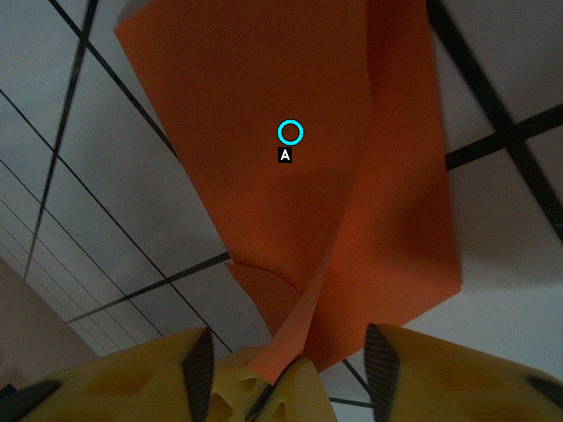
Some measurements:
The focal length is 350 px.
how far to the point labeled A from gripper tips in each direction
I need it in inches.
0.0 in to the right; 1.9 in up; 1.2 in forward

